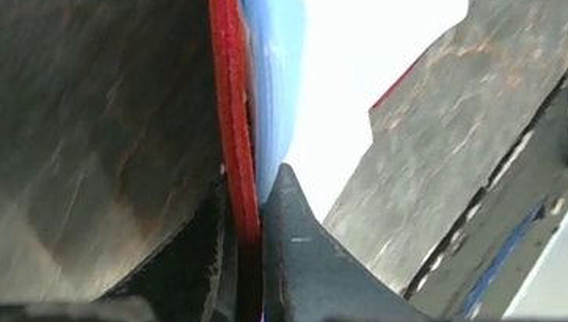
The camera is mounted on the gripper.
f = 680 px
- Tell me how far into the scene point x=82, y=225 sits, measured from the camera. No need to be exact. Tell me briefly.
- The z-distance from the camera to point x=82, y=225 is 0.14 m.
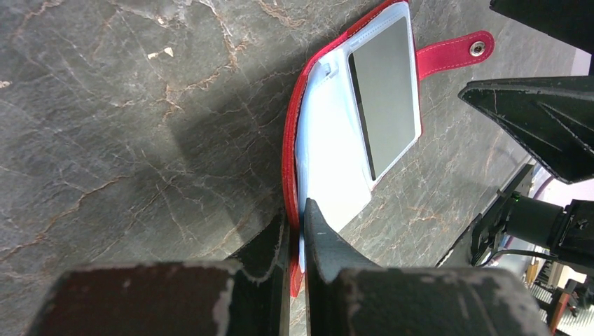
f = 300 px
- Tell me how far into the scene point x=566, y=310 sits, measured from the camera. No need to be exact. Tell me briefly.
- The z-distance from the camera to point x=566, y=310 is 3.61 m.
